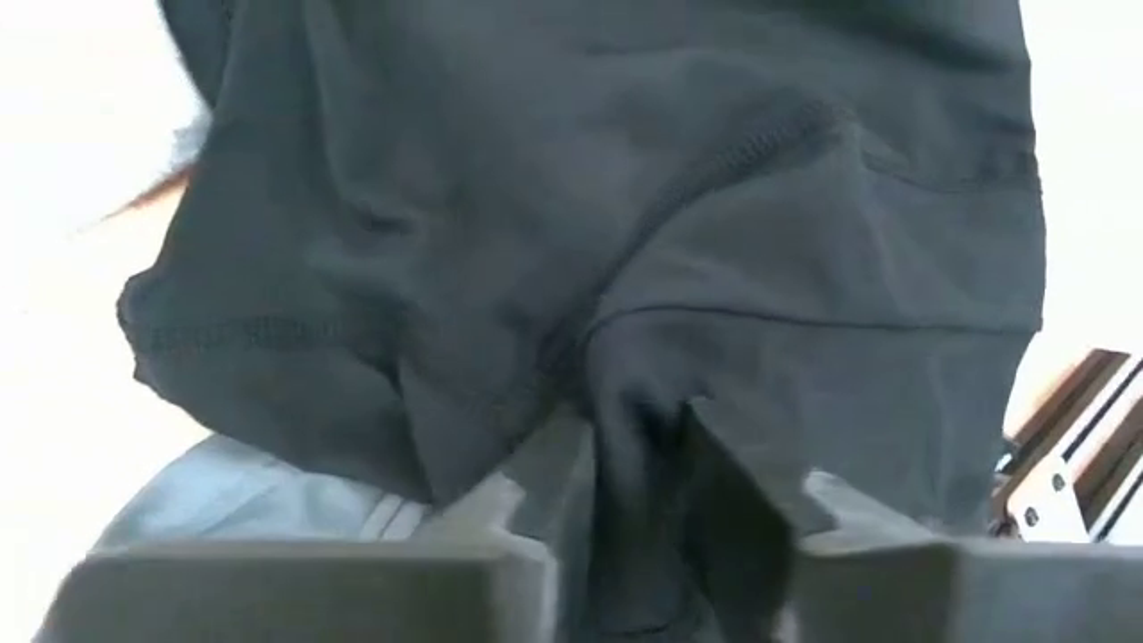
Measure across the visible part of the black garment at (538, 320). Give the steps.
True span ≈ 21.4 cm
Opposite edges: (122, 320), (1038, 320)
Apparent span = 1038 - 122 = 916 px
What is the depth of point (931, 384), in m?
0.133
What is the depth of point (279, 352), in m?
0.115
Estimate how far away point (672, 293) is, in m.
0.107
